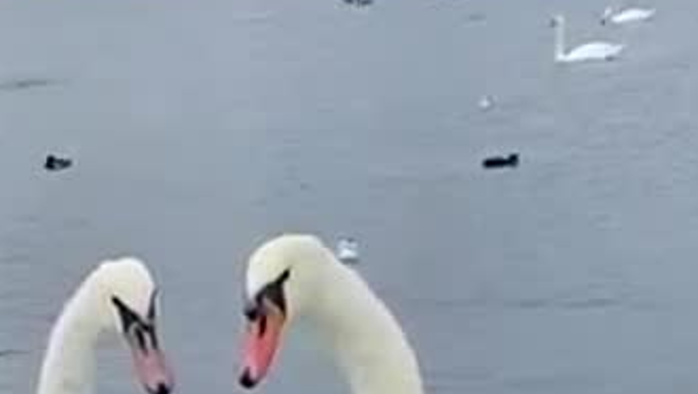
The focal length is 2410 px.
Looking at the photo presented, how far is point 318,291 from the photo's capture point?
4970 millimetres

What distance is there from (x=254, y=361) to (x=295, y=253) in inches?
9.7

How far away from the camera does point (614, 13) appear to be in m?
52.4

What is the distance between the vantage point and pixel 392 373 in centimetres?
499

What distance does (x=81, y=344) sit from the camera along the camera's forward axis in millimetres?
5437

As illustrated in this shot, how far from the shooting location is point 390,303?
56.8 feet

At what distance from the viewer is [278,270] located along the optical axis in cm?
494

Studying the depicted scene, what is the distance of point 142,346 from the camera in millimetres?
5188

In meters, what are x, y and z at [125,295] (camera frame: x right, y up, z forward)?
(-0.49, -0.22, 5.28)

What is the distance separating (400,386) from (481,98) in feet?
97.8

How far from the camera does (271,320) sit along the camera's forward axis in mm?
4938

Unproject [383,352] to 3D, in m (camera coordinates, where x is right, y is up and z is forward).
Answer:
(0.07, -0.32, 5.00)

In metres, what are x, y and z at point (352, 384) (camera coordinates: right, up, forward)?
(0.01, -0.40, 5.08)

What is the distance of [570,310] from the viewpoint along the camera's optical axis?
16516 millimetres
